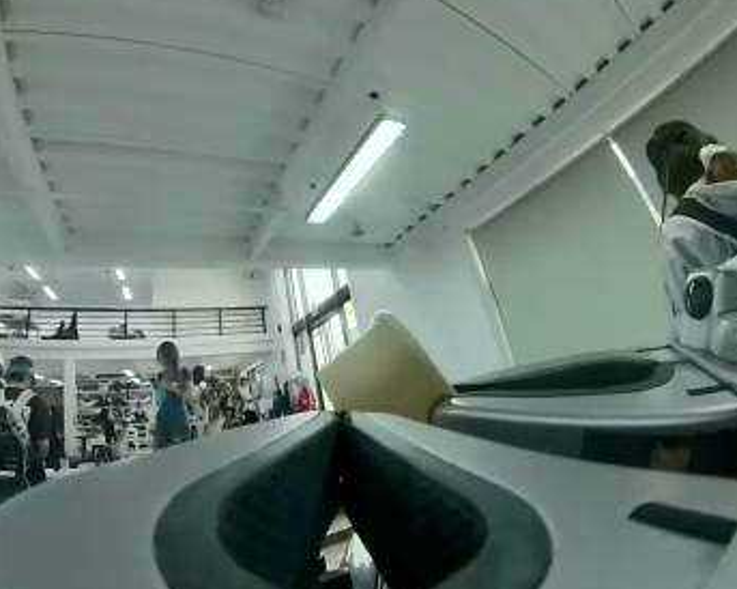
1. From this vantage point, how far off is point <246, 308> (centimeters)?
513 centimeters
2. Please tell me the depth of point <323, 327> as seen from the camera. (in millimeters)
5198 millimeters
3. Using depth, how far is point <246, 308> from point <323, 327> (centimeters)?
132 centimeters
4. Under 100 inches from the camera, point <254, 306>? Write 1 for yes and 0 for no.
0
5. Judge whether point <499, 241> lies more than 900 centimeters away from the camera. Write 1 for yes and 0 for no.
0
